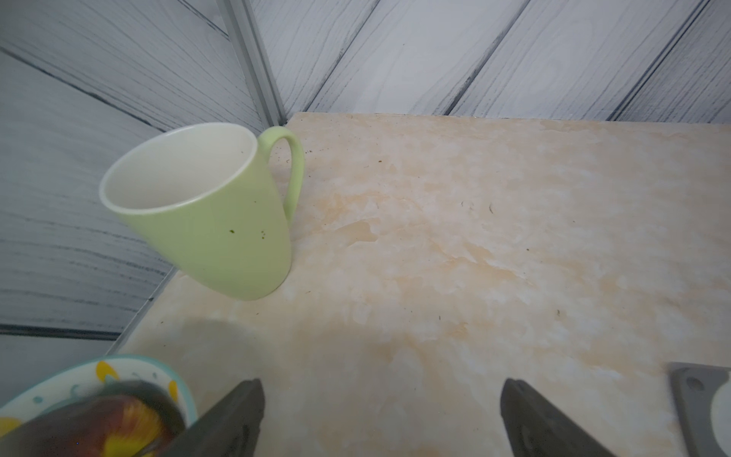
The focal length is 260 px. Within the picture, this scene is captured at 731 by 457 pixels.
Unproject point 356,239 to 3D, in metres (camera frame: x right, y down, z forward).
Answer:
(-0.012, 0.003, 0.223)

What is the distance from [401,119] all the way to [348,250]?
0.223 m

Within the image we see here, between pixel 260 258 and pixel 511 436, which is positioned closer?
pixel 511 436

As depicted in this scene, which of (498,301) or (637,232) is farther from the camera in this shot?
(637,232)

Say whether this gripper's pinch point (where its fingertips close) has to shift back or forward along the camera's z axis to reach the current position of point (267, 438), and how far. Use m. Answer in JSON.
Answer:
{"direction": "forward", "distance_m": 0.044}

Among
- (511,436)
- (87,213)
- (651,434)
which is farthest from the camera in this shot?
(87,213)

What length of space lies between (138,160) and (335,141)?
0.215 m

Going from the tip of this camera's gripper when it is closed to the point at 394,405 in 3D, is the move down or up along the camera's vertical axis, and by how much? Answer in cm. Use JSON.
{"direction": "down", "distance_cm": 4.1}

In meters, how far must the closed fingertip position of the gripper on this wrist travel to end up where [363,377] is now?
0.069

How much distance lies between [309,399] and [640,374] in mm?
199

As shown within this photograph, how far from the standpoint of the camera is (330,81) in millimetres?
376

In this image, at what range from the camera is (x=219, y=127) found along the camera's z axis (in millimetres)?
154

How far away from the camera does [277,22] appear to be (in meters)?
0.337

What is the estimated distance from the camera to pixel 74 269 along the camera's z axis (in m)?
0.209

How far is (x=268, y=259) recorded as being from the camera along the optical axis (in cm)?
17.0

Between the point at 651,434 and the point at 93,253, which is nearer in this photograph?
the point at 651,434

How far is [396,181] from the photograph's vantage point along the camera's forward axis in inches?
10.60

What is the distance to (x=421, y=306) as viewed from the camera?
0.602 ft

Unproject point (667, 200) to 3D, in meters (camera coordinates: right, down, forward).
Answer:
(0.282, -0.032, 0.241)

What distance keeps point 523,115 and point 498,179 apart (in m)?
0.170

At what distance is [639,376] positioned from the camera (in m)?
0.152

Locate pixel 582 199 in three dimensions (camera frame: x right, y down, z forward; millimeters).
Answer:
(203, -32, 245)

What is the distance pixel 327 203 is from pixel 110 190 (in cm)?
15.4

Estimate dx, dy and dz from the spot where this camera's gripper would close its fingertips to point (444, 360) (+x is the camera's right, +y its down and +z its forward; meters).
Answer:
(0.047, 0.023, 0.066)

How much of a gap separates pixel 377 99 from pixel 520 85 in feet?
0.646

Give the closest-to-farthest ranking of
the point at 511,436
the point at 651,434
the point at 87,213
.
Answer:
the point at 511,436
the point at 651,434
the point at 87,213

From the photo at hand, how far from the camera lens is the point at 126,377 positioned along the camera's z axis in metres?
0.127
